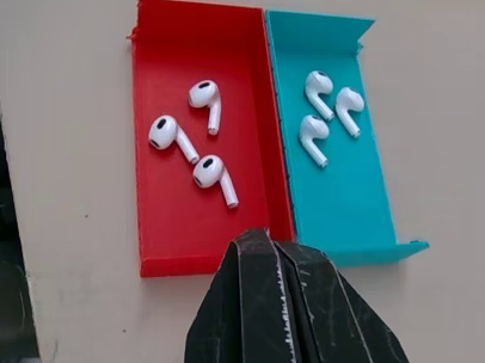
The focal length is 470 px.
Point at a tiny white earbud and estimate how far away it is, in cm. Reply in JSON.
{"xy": [319, 84], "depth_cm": 28.6}
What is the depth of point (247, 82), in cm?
28.7
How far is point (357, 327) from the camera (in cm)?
6.7
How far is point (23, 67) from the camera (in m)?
0.26
